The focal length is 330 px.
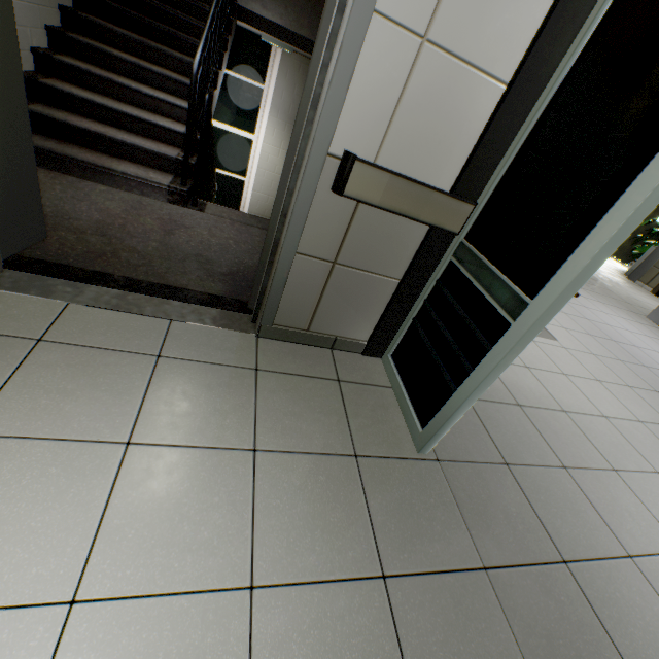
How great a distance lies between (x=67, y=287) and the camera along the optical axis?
1.83 meters

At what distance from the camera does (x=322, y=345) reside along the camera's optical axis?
220 cm

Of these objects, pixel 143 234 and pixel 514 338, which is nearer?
pixel 514 338

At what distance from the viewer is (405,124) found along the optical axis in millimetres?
1460

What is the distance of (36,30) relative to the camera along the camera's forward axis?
296 centimetres

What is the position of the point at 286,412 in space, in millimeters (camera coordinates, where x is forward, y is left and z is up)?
(1696, 220, -427)

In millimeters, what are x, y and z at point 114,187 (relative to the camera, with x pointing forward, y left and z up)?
(2945, 1919, 1266)

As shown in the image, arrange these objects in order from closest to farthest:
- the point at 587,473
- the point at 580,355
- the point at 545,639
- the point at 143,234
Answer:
the point at 545,639 < the point at 587,473 < the point at 143,234 < the point at 580,355

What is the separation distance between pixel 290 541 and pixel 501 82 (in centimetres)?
207

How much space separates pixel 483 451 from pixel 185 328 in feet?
6.25

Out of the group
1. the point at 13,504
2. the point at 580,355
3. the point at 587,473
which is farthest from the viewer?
the point at 580,355

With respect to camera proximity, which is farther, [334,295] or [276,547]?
[334,295]

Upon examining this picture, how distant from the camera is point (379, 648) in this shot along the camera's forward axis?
1.08 m

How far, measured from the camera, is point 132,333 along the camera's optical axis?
174cm

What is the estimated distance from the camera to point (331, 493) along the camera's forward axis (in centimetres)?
144

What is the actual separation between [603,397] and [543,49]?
3058mm

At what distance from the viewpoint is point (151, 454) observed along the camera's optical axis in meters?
1.31

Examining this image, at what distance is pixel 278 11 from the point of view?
13.6ft

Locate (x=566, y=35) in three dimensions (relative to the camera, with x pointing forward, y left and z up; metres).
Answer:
(1.32, -0.95, 1.18)

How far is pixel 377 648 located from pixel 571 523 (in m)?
1.35

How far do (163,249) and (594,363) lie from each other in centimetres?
452

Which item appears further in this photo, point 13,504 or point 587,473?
point 587,473

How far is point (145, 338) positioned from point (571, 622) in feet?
7.67
